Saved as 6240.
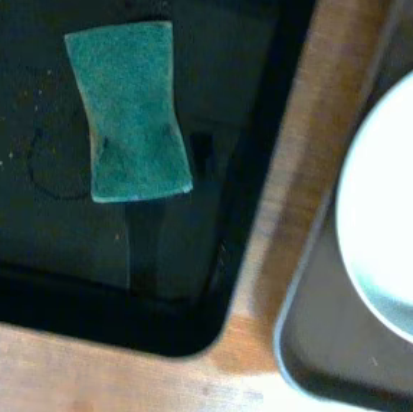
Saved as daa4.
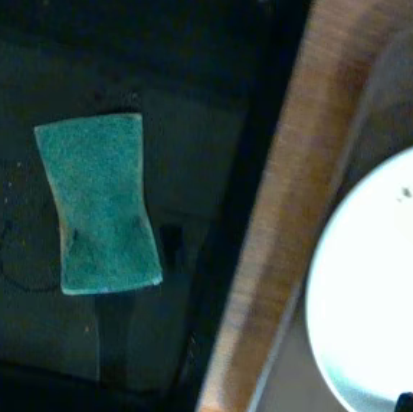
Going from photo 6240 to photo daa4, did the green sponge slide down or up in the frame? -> down
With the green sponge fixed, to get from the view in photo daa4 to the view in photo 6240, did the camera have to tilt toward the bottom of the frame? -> yes
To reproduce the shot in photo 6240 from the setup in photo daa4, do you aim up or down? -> down
